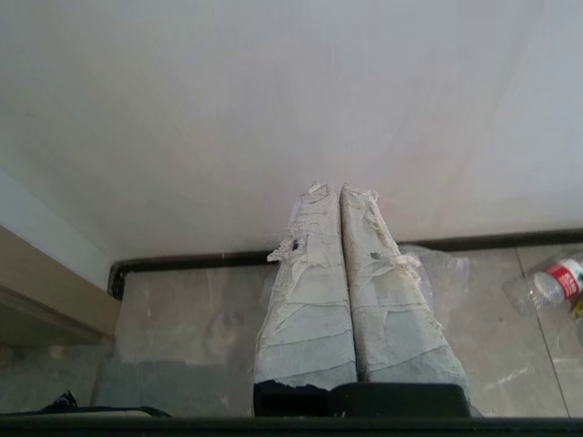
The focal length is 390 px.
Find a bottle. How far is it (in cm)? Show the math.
Pixel: (554, 284)
Edges: (556, 262), (571, 298)
Span in pixels = √((571 − 556)² + (298 − 262)²) = 39 px
Physical span ≈ 6.5 cm
Distance = focal length × physical span ÷ span in pixels = 390 × 6.5 ÷ 39 = 65.0 cm
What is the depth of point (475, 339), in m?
0.677
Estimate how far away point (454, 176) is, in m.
0.583
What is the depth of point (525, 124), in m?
0.487
